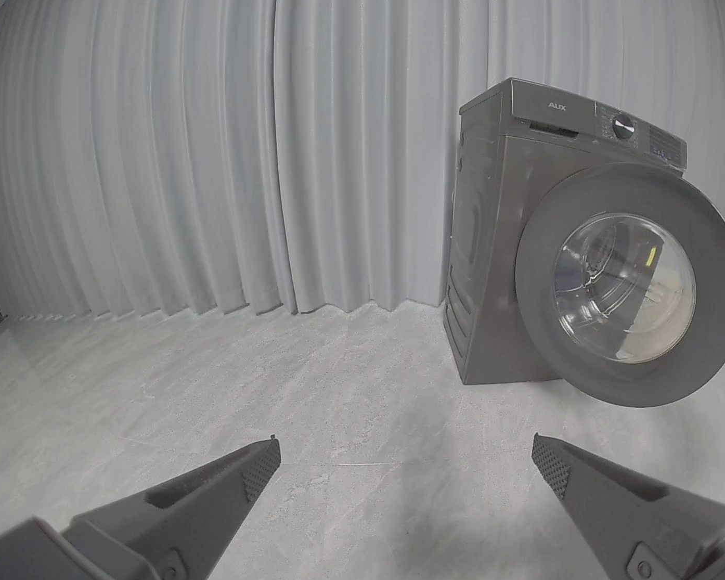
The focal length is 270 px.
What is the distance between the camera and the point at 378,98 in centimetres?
85.8

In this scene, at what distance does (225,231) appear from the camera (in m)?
1.130

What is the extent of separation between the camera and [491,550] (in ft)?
1.206

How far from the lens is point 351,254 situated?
1139mm

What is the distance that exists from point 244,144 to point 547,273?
3.622 ft

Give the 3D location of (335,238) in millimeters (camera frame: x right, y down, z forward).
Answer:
(-113, -209, 1101)

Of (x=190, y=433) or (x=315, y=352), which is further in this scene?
(x=315, y=352)

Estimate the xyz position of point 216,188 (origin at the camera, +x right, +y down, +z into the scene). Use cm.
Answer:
(-61.3, -42.1, 103.7)

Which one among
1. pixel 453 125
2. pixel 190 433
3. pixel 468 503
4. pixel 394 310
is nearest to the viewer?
pixel 468 503

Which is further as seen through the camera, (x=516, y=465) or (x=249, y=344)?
(x=249, y=344)

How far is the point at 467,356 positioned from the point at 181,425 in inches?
36.00

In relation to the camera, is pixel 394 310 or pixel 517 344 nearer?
pixel 517 344

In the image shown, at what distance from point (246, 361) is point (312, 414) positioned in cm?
38.3

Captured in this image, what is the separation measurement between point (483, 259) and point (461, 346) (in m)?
0.335

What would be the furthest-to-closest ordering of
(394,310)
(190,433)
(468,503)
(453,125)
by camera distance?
1. (394,310)
2. (453,125)
3. (190,433)
4. (468,503)

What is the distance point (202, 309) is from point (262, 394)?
727 mm

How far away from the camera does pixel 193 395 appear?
0.829m

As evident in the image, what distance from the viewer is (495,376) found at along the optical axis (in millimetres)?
756

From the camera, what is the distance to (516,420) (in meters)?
0.654

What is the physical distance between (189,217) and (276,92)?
0.654 m

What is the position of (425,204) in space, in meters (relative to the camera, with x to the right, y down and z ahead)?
(0.245, -0.348, 1.045)

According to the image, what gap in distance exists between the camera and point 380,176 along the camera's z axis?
3.244ft

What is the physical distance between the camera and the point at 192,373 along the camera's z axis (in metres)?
0.924
